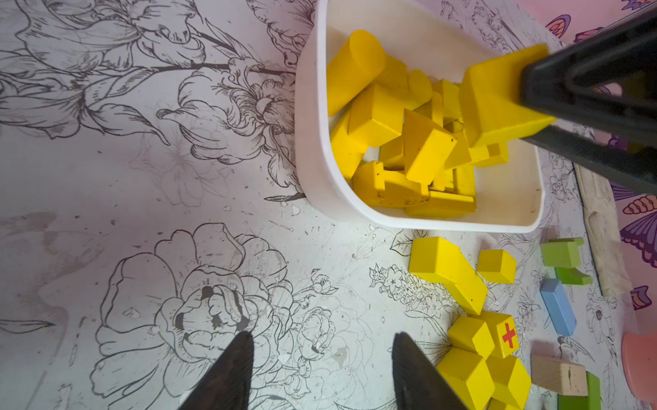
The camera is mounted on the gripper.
Straight-line distance, the surface at (164,289) to the surface at (615,259): 0.70 metres.
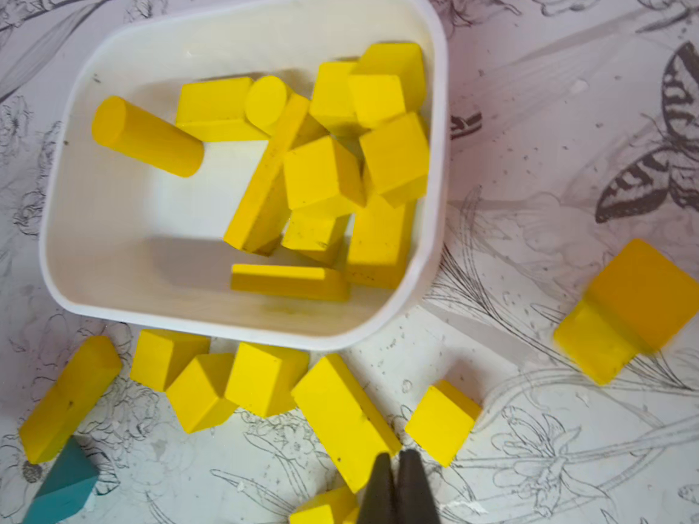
Straight-line distance, the surface at (339,169) to the surface at (439,364): 0.11 metres.
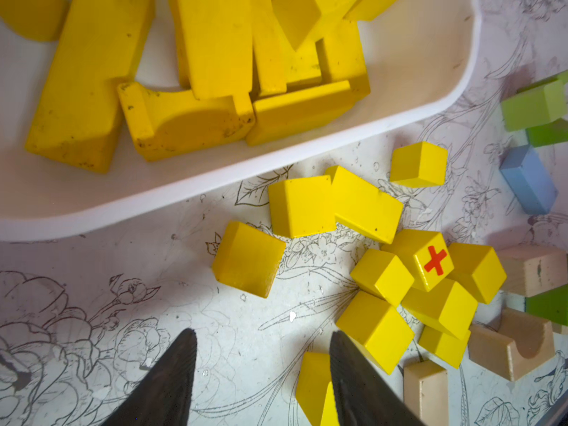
Straight-line distance, the surface at (540,234) to the surface at (402,366): 0.21 metres.
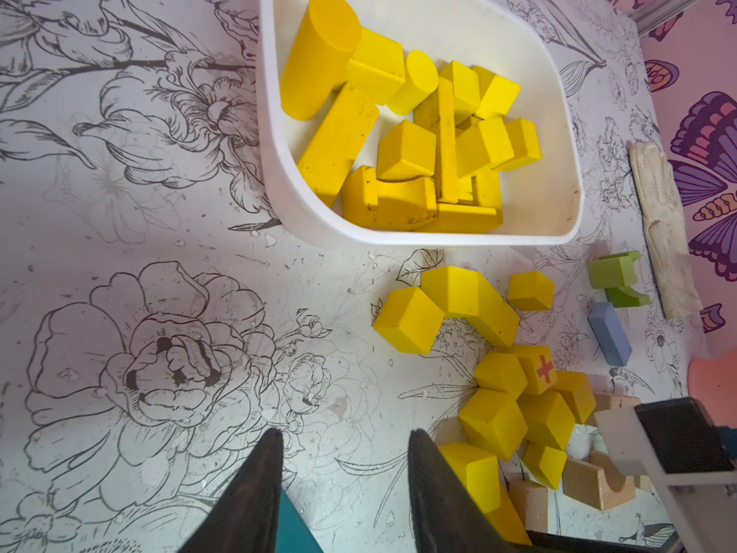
Straight-line distance, the surface at (459,273) to the surface at (482,49): 0.17 metres.
